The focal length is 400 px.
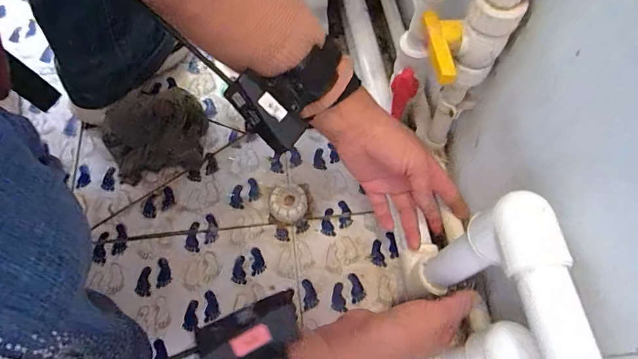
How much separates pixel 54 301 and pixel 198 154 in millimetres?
444

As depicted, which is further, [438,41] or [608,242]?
[438,41]

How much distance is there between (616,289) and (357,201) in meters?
0.340

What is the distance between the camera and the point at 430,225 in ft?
1.514

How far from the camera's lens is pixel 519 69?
341mm

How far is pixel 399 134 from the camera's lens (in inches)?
14.70

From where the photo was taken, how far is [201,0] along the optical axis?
28.3 centimetres

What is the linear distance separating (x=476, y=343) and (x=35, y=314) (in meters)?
0.308

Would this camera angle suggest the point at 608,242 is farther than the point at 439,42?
No

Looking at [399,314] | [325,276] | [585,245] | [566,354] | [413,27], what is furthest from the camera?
[325,276]

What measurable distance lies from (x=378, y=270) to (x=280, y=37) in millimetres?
330

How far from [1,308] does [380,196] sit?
350mm

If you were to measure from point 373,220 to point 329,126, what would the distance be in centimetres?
21.6

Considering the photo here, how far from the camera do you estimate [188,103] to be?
1.939 feet

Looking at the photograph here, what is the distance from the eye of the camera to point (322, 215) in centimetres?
55.7

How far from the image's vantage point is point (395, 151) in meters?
0.373

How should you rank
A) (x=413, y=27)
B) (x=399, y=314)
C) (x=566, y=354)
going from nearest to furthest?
1. (x=566, y=354)
2. (x=399, y=314)
3. (x=413, y=27)

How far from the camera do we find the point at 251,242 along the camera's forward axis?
0.537m

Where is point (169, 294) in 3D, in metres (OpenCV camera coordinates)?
(-0.186, 0.143, 0.501)

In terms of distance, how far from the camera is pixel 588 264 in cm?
27.7

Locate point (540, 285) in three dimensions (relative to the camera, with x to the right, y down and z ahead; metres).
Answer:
(0.139, 0.067, 0.253)

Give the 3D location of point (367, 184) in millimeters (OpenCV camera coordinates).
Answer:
(52, 5, 431)

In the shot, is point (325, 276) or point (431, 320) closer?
point (431, 320)
